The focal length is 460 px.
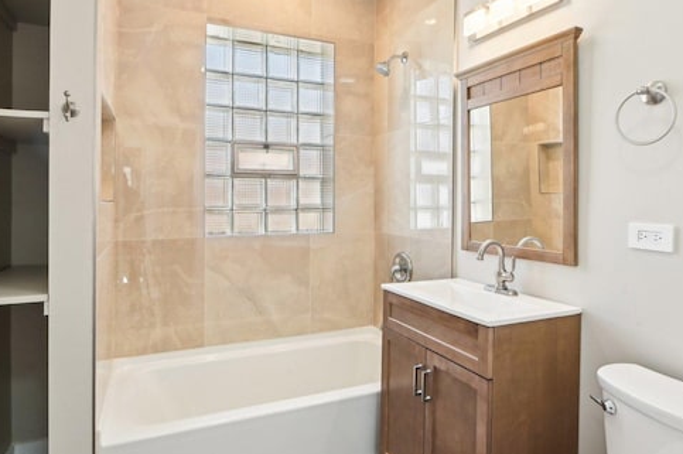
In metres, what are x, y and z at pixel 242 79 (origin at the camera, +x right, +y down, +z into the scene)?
(-0.59, -0.88, 2.72)

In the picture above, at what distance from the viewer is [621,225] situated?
154cm

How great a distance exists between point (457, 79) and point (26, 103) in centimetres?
214

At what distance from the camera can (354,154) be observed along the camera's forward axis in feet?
9.93

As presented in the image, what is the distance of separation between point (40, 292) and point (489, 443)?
62.2 inches

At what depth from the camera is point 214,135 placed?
2.65 m

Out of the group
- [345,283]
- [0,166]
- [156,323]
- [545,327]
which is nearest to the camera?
[545,327]

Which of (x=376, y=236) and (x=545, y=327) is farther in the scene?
(x=376, y=236)

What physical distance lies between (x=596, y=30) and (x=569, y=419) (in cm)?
138

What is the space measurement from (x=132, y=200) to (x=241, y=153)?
2.17 feet

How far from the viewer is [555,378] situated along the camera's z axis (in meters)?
1.58

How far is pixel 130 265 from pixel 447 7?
2.19 m

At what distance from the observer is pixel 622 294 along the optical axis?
1.53 metres

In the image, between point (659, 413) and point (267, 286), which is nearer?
point (659, 413)

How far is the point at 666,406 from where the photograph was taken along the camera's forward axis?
1.14 metres

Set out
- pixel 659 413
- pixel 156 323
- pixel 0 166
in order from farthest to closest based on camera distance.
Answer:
pixel 156 323
pixel 0 166
pixel 659 413

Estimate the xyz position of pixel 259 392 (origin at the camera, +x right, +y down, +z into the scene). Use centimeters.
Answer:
(-48, 97, 270)

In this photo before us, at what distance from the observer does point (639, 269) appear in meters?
1.48

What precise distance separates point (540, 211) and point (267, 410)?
4.64 ft

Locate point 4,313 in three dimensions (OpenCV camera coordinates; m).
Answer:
(-1.63, 0.42, 2.22)

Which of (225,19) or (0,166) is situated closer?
(0,166)

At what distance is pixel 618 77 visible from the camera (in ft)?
5.05

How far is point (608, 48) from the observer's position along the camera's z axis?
1.57m
